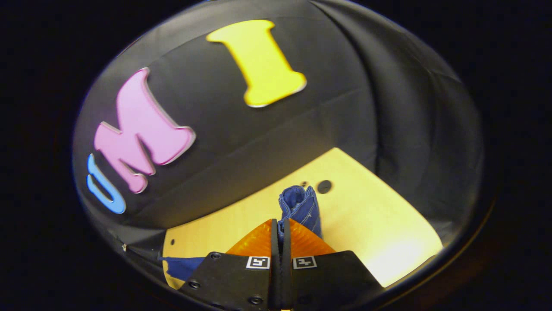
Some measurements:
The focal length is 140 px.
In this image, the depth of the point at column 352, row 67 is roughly 32 centimeters.
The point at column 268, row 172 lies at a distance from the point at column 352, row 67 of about 52 centimeters.
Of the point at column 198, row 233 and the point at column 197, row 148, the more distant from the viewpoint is the point at column 198, row 233.
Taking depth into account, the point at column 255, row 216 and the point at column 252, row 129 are 30 centimeters apart.
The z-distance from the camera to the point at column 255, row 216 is 41 centimeters.
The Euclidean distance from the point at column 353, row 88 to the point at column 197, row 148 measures 55 centimeters.
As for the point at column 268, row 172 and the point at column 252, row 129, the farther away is the point at column 268, row 172.
